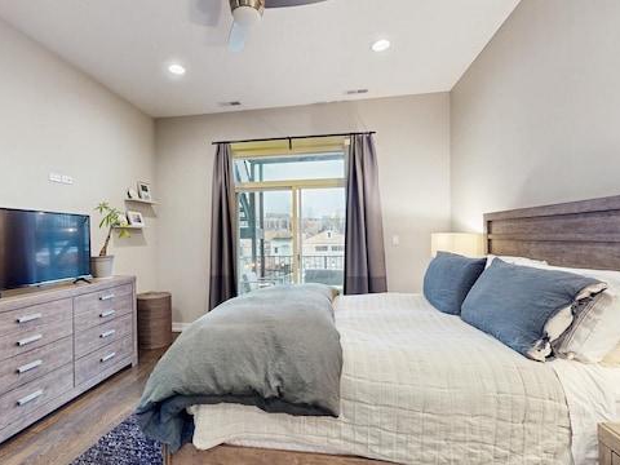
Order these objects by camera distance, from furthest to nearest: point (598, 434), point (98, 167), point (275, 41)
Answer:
point (98, 167) → point (275, 41) → point (598, 434)

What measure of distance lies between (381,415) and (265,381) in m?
0.49

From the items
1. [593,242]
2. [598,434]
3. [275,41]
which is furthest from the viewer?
[275,41]

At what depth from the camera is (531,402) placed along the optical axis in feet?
4.16

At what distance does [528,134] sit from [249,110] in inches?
117

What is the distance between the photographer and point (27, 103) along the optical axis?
2.35m

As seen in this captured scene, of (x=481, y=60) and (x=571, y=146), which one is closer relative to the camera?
(x=571, y=146)

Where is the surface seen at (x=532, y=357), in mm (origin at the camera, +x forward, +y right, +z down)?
(1374, 906, 513)

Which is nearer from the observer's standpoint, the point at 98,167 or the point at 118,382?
the point at 118,382

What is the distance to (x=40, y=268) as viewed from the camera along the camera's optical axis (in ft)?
7.22

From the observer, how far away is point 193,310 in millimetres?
4095

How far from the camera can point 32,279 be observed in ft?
7.00

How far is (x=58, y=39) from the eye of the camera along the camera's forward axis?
7.86 feet

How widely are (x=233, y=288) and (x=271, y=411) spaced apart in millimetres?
2808

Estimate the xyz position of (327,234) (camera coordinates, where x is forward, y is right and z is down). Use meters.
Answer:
(4.05, 0.20, 0.03)

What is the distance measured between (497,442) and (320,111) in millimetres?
3556

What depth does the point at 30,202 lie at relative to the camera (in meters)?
2.35

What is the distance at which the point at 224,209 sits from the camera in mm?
3928

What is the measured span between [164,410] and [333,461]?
0.74m

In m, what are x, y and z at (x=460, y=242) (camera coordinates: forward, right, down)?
(2.97, 1.34, 0.09)

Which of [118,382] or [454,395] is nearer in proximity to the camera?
[454,395]

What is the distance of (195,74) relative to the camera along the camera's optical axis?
9.91ft

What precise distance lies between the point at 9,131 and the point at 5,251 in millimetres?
957
